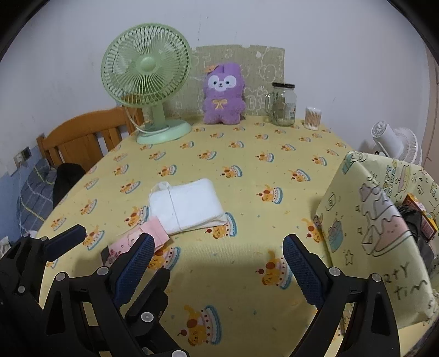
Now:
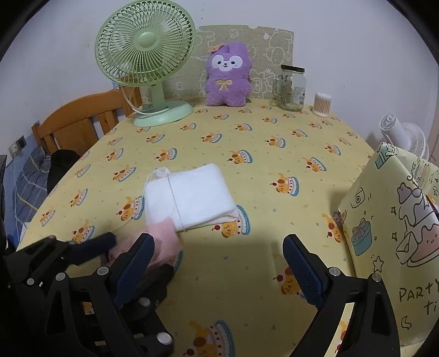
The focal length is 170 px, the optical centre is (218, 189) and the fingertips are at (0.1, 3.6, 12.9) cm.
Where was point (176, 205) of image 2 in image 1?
[175, 211]
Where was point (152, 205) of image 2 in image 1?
[155, 212]
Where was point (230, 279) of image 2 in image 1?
[219, 271]
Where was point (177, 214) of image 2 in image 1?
[175, 219]
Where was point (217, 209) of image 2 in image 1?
[209, 214]
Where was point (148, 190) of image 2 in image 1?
[151, 200]
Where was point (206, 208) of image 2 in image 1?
[199, 214]
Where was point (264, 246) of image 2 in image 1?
[248, 245]
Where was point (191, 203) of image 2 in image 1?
[188, 210]
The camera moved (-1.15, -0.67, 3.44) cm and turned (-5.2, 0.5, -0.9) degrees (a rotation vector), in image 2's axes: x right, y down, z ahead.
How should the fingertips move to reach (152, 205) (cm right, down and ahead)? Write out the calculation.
In image 1: (155, 212)
Lens distortion: too large to triangulate
Depth by eye ≈ 15.3 cm
Right of the camera ≈ -6.3 cm
Down from the camera ≈ 1.6 cm
Offset = (right, down, depth) − fingertips = (-6.3, 1.6, 15.3) − (0.1, 3.6, 12.9) = (-6.4, -2.0, 2.4) cm
Would the fingertips close on that exact spot? no
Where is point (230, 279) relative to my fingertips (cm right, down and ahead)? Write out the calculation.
In image 1: (219, 271)
Lens distortion: large, but it has little effect on this depth
Corrected for the turn = (219, 271) rotated by (5.2, -0.5, 0.9) degrees = (216, 253)
Shift in y = 253 − 279 = -26 px
Pixels from centre = 253 − 189 = 64 px
Depth = (focal length × move down − pixels from centre × move ahead) ÷ shift = (170 × (-0.67) − 64 × 3.44) ÷ (-26) = (-113.9 − 220.16) ÷ (-26) = -334.06 ÷ (-26) = 12.8 cm
Right of the camera ≈ 1.1 cm
Down from the camera ≈ 7.5 cm
Offset = (right, down, depth) − fingertips = (1.1, 7.5, 12.8) − (0.1, 3.6, 12.9) = (1.0, 3.9, -0.1) cm
Would the fingertips close on that exact spot? no
